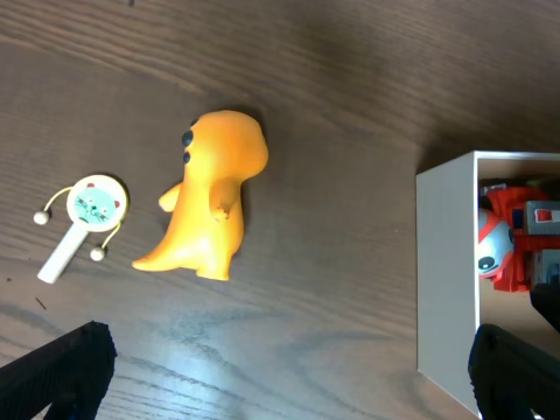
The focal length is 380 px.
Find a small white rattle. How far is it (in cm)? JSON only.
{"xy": [98, 196], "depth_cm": 33.3}
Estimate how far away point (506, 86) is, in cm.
38.6
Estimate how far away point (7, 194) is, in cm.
33.4
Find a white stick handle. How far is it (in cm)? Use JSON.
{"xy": [75, 237], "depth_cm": 32.7}
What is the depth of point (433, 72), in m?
0.38
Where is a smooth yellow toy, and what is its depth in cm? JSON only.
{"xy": [225, 156], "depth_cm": 29.4}
